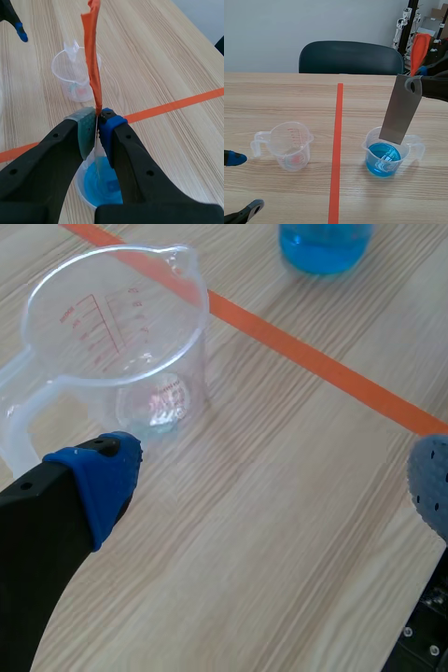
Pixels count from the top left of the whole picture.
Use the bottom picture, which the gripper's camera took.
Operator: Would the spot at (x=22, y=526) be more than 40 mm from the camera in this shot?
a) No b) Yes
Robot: b
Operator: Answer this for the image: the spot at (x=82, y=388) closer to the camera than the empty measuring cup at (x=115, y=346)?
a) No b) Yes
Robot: b
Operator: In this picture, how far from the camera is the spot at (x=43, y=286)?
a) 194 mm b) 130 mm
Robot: a
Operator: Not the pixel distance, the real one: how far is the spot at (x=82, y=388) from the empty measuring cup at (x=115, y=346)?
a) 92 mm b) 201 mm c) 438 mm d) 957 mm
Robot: a
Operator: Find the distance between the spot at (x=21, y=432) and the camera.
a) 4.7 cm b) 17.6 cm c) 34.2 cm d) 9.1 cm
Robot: b
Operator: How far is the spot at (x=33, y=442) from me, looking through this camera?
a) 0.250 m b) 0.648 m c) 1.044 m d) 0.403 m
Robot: a
